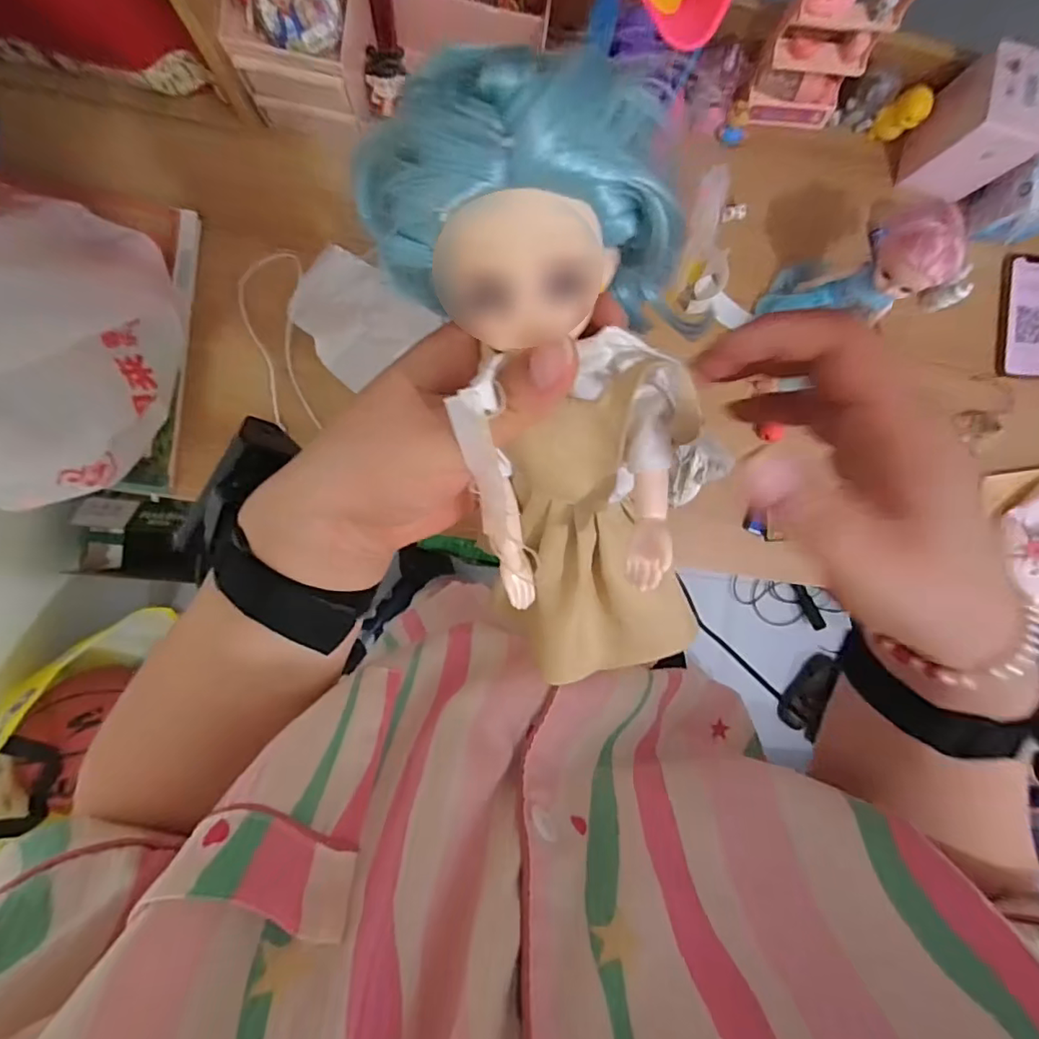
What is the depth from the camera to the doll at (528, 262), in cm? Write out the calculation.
Edges: (491, 48), (596, 673)
Real size across the line of sight: about 22.7 cm
Size in the image = sqrt((596 - 491)^2 + (673 - 48)^2) = 634 px
Focal length: about 570 px
Depth = focal length * real size / size in the image = 570 * 22.7 / 634 = 20.4 cm
